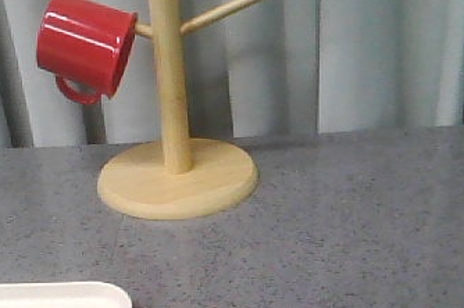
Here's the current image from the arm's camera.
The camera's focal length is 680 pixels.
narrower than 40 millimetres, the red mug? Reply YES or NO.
NO
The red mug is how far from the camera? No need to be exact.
About 550 millimetres
